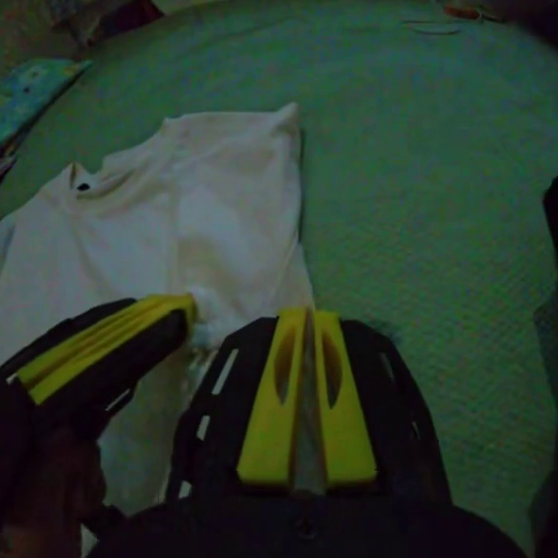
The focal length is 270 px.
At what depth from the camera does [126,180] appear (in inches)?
14.59

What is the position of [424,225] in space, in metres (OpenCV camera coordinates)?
(0.147, -0.059, 0.253)

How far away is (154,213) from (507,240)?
0.419 m

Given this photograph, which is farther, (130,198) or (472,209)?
(130,198)

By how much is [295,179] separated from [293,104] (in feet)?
0.454

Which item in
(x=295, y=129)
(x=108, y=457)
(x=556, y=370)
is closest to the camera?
(x=556, y=370)

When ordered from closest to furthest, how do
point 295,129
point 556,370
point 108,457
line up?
point 556,370
point 108,457
point 295,129

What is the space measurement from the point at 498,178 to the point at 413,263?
0.603 ft

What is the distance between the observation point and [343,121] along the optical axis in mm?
344

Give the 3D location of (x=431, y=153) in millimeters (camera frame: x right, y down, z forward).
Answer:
(183, -164, 293)

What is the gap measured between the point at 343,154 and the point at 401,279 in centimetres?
17.6

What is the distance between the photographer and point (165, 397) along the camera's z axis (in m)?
0.237

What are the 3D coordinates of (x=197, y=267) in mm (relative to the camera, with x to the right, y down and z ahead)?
(-87, -14, 290)

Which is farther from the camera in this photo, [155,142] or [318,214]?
[155,142]

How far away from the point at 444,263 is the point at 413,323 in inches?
2.79

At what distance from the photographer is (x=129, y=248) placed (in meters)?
0.328

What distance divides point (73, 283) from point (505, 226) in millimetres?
552

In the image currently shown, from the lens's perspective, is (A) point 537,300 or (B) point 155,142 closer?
(A) point 537,300

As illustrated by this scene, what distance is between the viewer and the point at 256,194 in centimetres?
30.6

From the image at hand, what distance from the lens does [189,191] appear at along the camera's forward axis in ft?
1.102

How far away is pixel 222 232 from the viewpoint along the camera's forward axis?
0.298 metres

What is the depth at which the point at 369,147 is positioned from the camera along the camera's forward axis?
1.028ft

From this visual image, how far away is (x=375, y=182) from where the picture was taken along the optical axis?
287 millimetres
